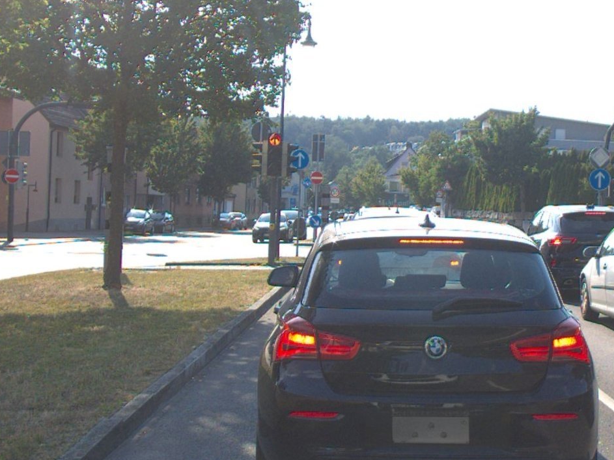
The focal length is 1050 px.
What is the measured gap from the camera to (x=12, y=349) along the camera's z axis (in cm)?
1052

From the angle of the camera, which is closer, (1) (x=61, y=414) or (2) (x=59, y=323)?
(1) (x=61, y=414)

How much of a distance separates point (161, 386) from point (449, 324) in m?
4.09

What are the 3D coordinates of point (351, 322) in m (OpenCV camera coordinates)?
(0.21, 0.41, 4.89)

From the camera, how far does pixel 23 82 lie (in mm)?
16370

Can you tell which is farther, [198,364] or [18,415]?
[198,364]

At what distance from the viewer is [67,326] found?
499 inches

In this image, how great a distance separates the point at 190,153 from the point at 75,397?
70216mm

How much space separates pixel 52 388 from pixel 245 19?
9881 mm

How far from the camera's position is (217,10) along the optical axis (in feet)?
52.1

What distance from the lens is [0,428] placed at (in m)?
6.72

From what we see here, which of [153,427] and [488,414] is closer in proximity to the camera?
[488,414]

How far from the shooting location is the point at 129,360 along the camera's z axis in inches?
378

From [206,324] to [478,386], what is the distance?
7993 millimetres

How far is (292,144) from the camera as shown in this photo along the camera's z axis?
29.0 meters

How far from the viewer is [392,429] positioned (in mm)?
4771

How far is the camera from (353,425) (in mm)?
4870

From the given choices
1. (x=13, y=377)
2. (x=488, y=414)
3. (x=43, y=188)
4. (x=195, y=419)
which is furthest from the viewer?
(x=43, y=188)

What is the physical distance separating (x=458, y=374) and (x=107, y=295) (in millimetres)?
12634

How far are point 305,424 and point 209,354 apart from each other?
557 cm

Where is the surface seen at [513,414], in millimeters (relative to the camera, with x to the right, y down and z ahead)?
(944, 805, 4770)

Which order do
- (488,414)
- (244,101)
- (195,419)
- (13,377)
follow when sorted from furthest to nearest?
(244,101) > (13,377) > (195,419) > (488,414)

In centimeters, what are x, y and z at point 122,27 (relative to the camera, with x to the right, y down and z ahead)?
(-287, -302, 1660)
